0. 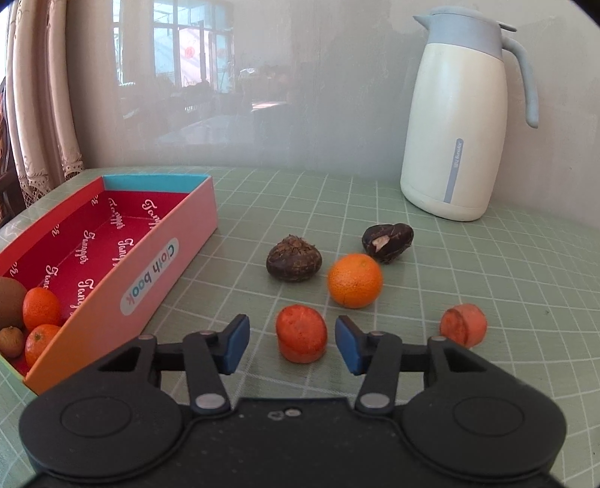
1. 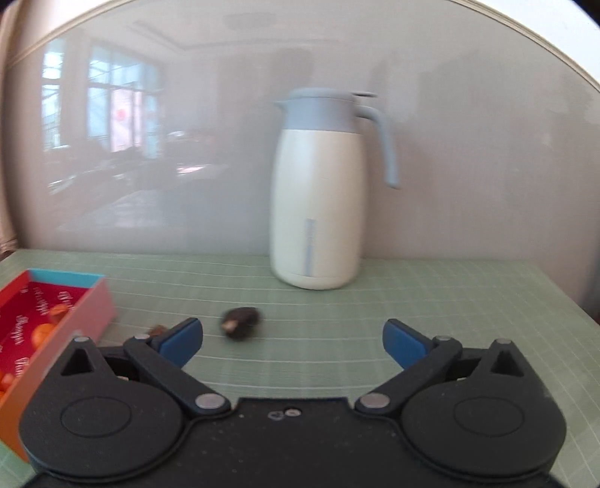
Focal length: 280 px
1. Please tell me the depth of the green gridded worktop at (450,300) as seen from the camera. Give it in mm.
340 mm
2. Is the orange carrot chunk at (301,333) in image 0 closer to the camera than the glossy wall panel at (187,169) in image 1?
yes
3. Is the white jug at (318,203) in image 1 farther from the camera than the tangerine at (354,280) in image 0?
yes
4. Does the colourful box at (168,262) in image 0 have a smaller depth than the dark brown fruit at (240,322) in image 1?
yes
